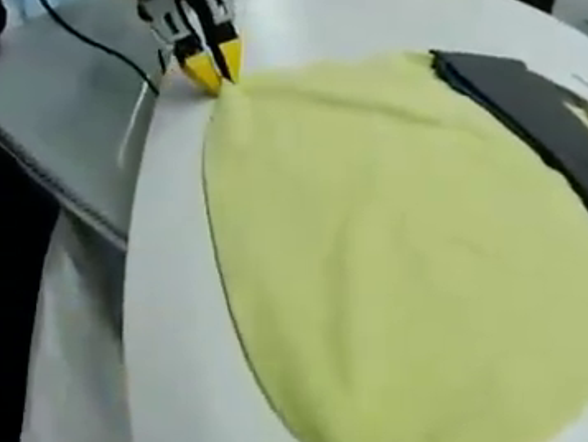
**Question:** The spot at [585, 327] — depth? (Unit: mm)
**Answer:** The spot at [585, 327] sits about 120 millimetres away.

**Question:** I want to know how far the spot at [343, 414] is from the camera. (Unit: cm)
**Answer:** Around 11.0 centimetres.

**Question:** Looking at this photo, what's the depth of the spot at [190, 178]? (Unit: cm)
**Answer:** 22.0 centimetres.

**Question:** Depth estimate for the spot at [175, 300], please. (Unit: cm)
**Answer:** I'd say 15.5 centimetres.

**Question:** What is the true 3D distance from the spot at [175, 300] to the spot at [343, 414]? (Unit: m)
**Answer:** It comes to 0.092 metres.

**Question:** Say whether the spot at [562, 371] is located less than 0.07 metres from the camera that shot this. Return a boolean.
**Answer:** False

